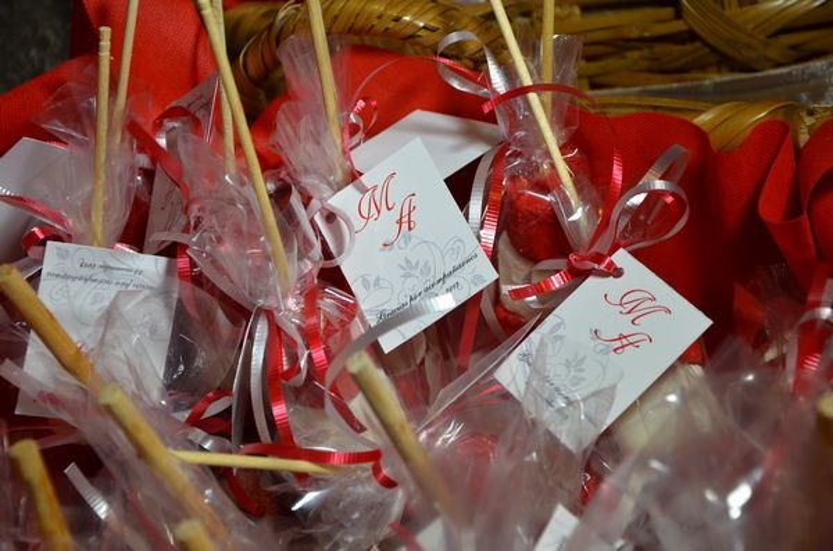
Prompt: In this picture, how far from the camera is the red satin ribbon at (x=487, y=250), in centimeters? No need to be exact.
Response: 39 cm

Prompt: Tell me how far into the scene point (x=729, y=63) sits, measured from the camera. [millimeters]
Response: 514 mm

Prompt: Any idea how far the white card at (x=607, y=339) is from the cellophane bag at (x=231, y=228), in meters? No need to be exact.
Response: 0.11 m

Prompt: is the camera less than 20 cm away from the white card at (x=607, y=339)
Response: nope

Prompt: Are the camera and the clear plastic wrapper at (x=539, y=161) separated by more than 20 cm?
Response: yep

